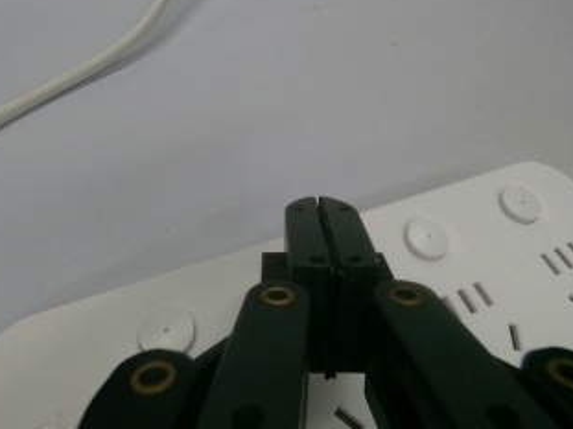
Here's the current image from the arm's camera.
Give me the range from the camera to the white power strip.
Its depth is about 12.2 cm.
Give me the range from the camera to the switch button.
Its depth is about 12.7 cm.
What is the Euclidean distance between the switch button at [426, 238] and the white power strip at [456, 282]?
roughly 1.6 cm
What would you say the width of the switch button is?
Something like 1.5 cm.
